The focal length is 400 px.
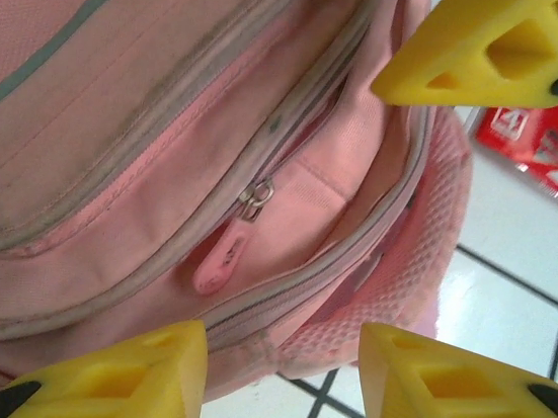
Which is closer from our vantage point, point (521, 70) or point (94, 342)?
point (521, 70)

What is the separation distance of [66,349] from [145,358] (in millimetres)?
76

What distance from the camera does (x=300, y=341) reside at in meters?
0.14

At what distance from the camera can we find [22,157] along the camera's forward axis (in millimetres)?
132

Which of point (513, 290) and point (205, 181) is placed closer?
point (205, 181)

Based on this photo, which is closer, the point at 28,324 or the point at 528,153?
the point at 28,324

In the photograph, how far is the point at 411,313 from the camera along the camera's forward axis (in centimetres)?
14.7

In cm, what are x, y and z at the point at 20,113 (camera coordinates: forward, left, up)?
(13.8, 9.1, 3.3)

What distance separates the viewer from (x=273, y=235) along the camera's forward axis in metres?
0.15

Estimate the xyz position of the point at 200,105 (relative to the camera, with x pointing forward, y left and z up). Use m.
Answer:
(0.144, 0.029, 0.038)

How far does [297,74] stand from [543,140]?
178 millimetres

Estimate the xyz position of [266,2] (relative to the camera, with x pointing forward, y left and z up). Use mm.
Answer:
(144, 4, 75)

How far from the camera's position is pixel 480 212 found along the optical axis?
224mm

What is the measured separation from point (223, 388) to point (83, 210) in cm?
7.4

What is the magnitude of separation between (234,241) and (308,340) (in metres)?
0.04

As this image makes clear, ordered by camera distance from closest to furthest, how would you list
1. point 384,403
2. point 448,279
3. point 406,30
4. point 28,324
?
point 384,403 → point 28,324 → point 406,30 → point 448,279

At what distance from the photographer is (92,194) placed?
5.09 inches

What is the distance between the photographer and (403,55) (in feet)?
0.32

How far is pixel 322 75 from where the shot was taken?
14.5 cm

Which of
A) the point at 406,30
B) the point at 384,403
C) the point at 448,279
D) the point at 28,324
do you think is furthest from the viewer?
the point at 448,279

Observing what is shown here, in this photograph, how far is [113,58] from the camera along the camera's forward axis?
0.14 metres

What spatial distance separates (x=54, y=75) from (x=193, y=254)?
0.08 meters

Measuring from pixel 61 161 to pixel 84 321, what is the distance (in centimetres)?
5.4
